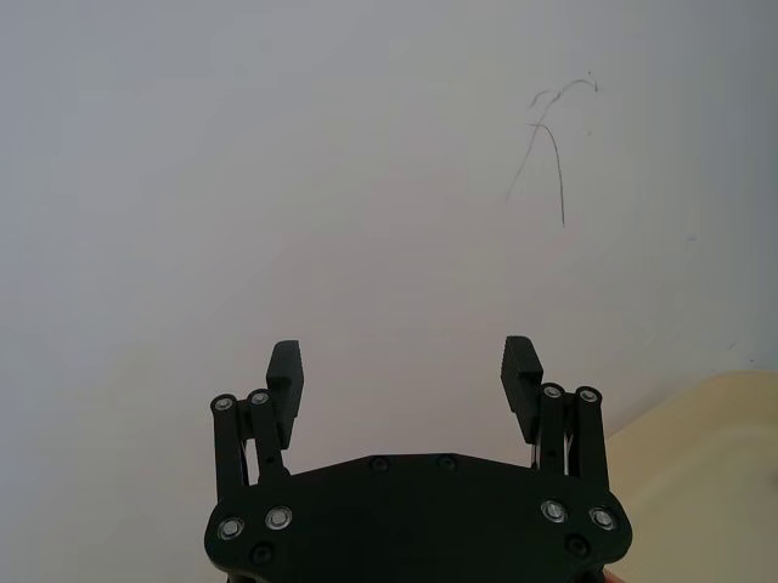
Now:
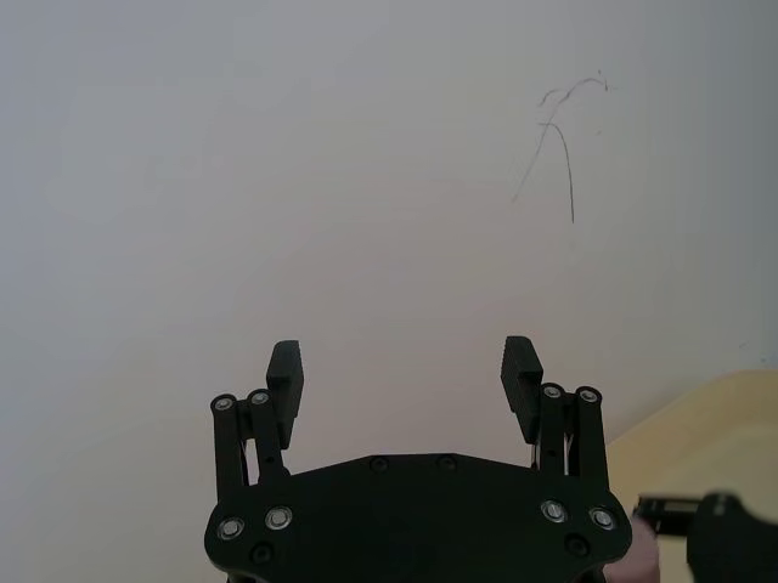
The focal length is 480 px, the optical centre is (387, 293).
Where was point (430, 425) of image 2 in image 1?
[422, 429]
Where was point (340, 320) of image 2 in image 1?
[330, 323]
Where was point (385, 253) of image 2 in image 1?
[376, 255]
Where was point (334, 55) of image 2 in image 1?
[323, 56]
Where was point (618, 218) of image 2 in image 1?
[609, 219]
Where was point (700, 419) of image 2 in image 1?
[692, 420]
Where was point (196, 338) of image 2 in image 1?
[183, 342]
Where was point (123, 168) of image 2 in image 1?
[107, 170]
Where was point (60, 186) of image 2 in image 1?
[42, 188]
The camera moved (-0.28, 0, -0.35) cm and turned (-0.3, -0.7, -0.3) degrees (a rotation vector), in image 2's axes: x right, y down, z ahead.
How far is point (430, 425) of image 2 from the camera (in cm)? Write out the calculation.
In image 1: (422, 429)
Lens distortion: small
Corrected for the turn = (422, 429) rotated by (0.3, 0.7, 0.3) degrees = (427, 427)
Disparity in x = 427 − 430 = -3 px, too small to triangulate
Estimated depth ≈ 44.0 cm
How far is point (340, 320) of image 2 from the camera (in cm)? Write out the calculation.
In image 1: (330, 323)
Lens distortion: small
Corrected for the turn = (330, 323) rotated by (0.3, 0.7, 0.3) degrees = (336, 320)
Disparity in x = 336 − 340 = -4 px, too small to triangulate
Estimated depth ≈ 39.2 cm
